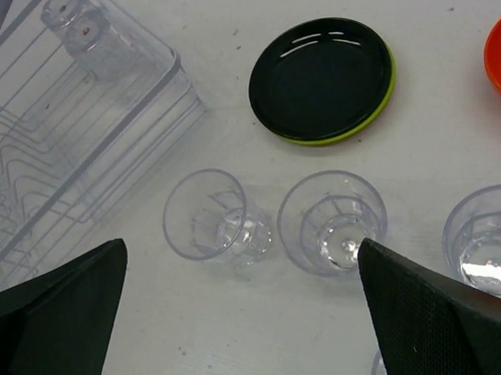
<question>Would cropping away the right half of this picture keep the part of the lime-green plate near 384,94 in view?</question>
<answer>no</answer>
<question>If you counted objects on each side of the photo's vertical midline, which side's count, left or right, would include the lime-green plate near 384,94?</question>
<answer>right</answer>
